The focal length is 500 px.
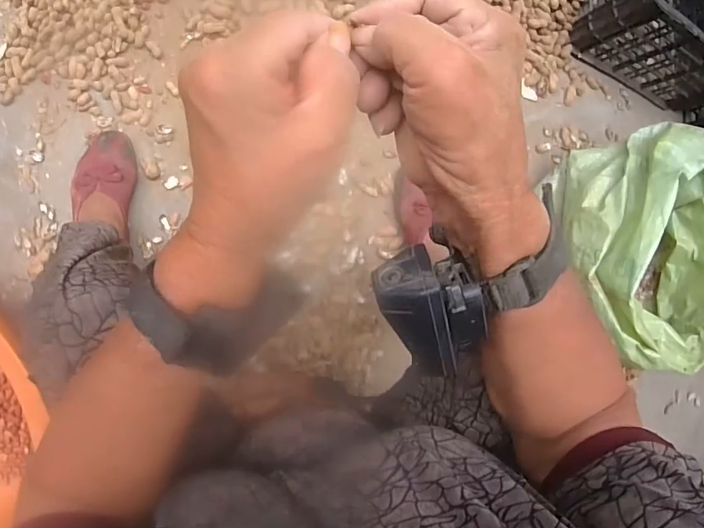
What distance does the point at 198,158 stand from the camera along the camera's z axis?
0.621 ft

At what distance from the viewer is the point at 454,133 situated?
0.18m

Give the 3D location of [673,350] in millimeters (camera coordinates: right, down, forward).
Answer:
(494, 149, 653)

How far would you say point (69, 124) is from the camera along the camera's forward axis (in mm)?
618

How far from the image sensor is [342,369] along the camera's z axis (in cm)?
70.6

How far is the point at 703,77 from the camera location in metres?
0.74

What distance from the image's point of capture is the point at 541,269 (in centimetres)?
23.3

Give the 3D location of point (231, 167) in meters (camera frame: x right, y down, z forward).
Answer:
(-0.045, -0.036, 0.184)

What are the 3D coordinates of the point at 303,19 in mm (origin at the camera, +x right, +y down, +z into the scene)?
(-19, -99, 187)

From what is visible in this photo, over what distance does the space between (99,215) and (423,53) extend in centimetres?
51.8

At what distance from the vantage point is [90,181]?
1.905 ft

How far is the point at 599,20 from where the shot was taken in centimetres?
72.9

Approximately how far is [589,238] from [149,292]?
0.61 m

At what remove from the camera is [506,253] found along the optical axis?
225 mm

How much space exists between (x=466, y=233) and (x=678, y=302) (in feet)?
2.50
